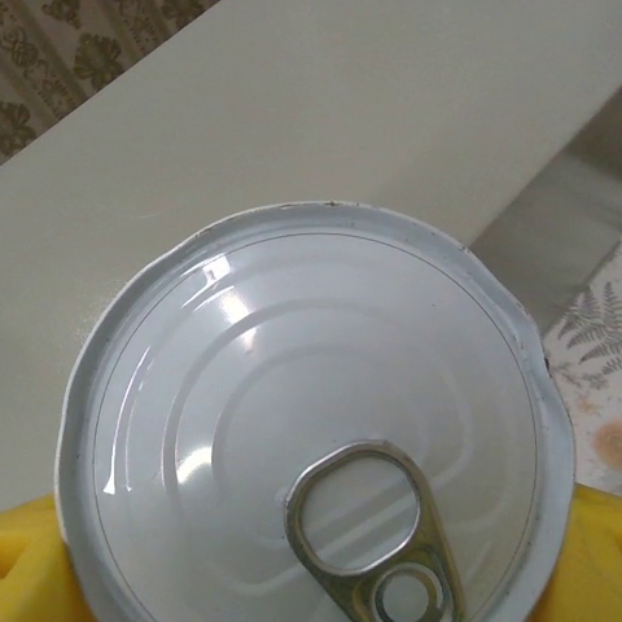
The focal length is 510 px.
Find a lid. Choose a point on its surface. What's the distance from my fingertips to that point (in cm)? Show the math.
Where the fingertips would meet: pixel (317, 503), depth ≈ 9.3 cm
Lid: pixel (302, 333), depth ≈ 7.5 cm
Ahead = object depth − fingertip depth = 7.5 − 9.3 = -1.8 cm
Right of the fingertips ≈ -0.2 cm
Down from the fingertips ≈ -3.2 cm
Total distance = √(ahead² + right² + down²) = √((-1.8)² + (-0.2)² + (-3.2)²) = 3.7 cm
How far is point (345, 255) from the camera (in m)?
0.08
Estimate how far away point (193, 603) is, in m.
0.07
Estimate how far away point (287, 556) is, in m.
0.07
